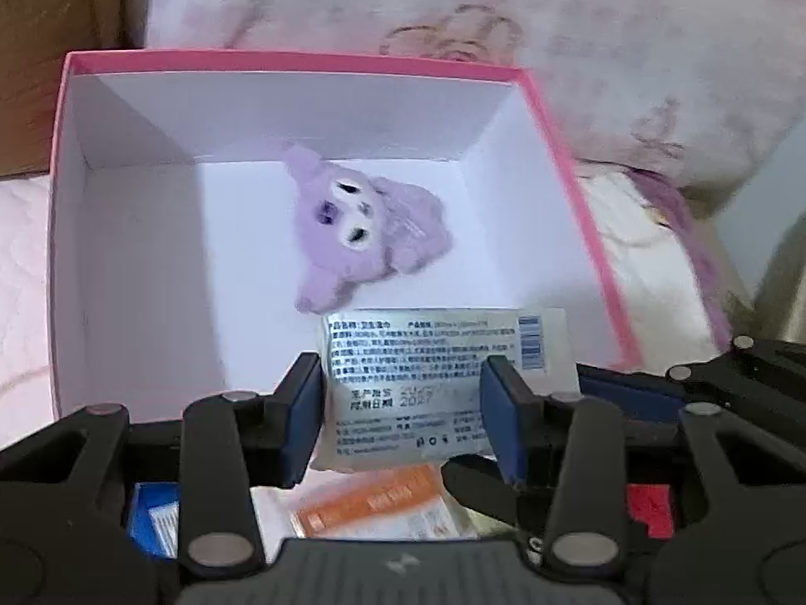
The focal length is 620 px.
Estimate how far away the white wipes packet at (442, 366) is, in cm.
16.0
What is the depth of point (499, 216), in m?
0.432
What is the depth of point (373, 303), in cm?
39.2
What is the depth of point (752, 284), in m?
0.880
